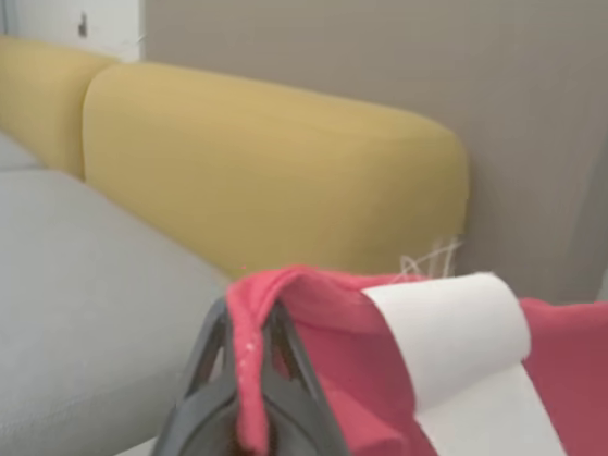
please estimate depth for the surface at (96,454)
Use meters. Return JSON.
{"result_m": 0.65}
Measure the surface at (438,165) to the surface at (594,31), straight line. Use meters. Return JSON.
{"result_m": 0.30}
How far apart, point to point, are the surface at (180,218) and the surface at (111,38)? Use meters. Return JSON.
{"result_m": 1.17}
Can you measure the surface at (96,454) to the surface at (137,159)? Use meters. Return JSON.
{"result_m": 0.87}
From where the camera stands, is the surface at (111,38) or the surface at (180,218) closer? Return JSON.
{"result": "surface at (180,218)"}
The surface at (594,31) or the surface at (137,159), farther from camera? Return JSON.
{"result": "surface at (137,159)"}
Camera distance of the surface at (438,165)? Use meters. Return JSON.
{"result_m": 0.91}
